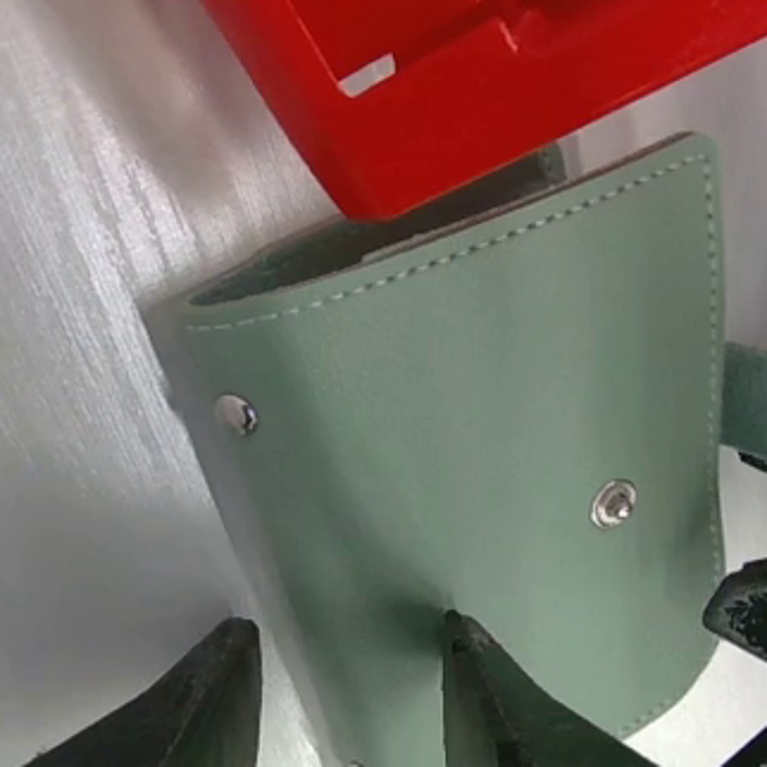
1. Which direction and how far sideways to align the fingertips with the point located at column 499, row 403? Measure in centimetres. Digits only. Use signs: + is right.
2.2
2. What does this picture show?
A green leather-like pouch with stitched edges sits on a shiny silvery surface, with a red plastic object at its opening and dark gripper fingers near the bottom.
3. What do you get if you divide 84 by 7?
84 divided by 7 is 12.
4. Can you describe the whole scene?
A green, stitched holder with metal studs takes up most of the view, with its open end towards the top. A red plastic object overlaps the opening, and dark gripper fingertips reach in from the bottom edge. The surface behind them is silvery and shiny.
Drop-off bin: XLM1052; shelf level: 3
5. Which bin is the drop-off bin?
XLM1052
6. What is the forward (approach-axis) distance from the jaw tips to the point located at column 499, row 403? Measure in centimetres. Digits only.
1.9
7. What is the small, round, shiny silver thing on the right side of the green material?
It is a metal snap fastener.
